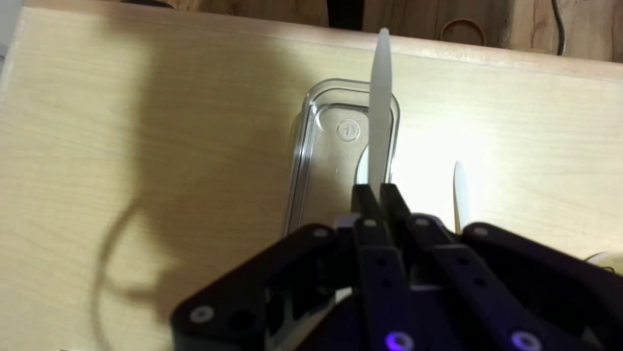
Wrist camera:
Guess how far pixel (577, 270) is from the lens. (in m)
0.102 m.
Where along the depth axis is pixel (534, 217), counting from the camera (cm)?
32.9 cm.
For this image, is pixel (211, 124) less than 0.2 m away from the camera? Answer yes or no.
No.
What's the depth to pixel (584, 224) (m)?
0.324 m.
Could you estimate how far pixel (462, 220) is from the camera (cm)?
33.3 cm.
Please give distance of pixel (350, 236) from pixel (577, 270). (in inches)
2.6 in.
